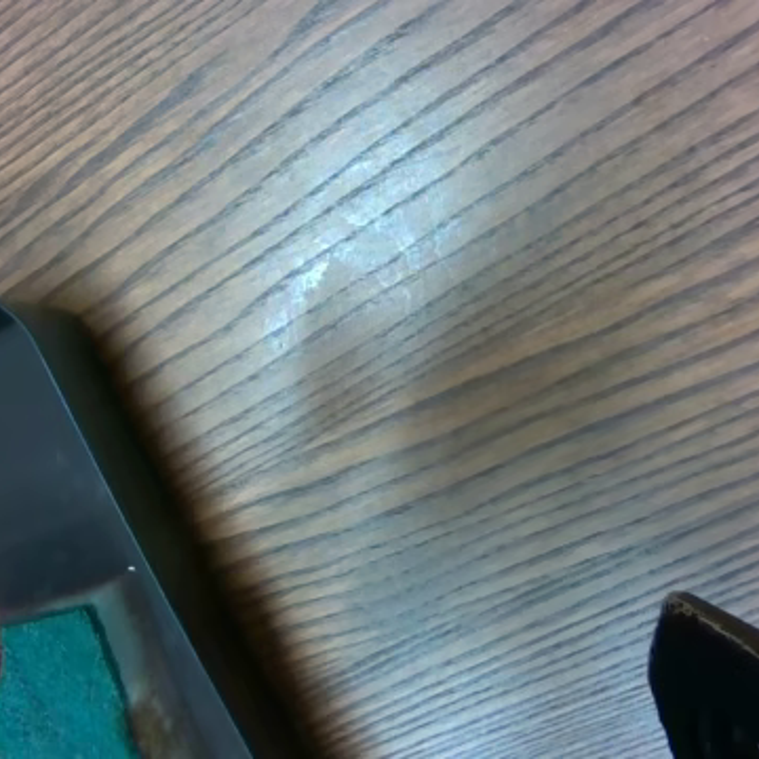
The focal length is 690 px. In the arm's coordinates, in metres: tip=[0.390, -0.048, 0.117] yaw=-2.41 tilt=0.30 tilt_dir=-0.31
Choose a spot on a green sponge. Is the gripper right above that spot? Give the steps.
Green sponge: at (57, 707)
Spot straight below the gripper: (382, 422)
Error right in the picture ≈ -0.102 m
Error up in the picture ≈ -0.094 m
Picture right, in the arm's axes = (cos(yaw), sin(yaw)) = (cos(-2.41), sin(-2.41)) = (-0.744, -0.668)
Picture up, in the arm's axes = (-sin(yaw), cos(yaw)) = (0.668, -0.744)
Move = error right × picture right + error up × picture up = -0.102 × (-0.744, -0.668) + (-0.094) × (0.668, -0.744) = (0.013, 0.138) m
Target = tip + move = (0.390, -0.048) + (0.013, 0.138) = (0.403, 0.090) m
Length of the move = √(0.013² + 0.138²) = 0.139 m
Lined up (within 0.02 m)? 0.139 ≥ 0.02, so no
